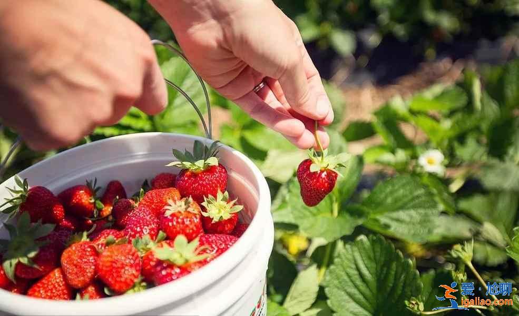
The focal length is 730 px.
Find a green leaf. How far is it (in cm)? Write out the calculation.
Location: (315, 215)
Edges: (274, 201), (359, 224)
Size in pixels = sqrt((359 - 274)^2 + (224 - 201)^2) = 88 px
Real size: about 6.5 cm
Depth = focal length * real size / size in pixels = 730 * 6.5 / 88 = 53.9 cm
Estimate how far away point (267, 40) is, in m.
0.434
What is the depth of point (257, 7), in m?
0.439
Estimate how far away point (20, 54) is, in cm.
33.6
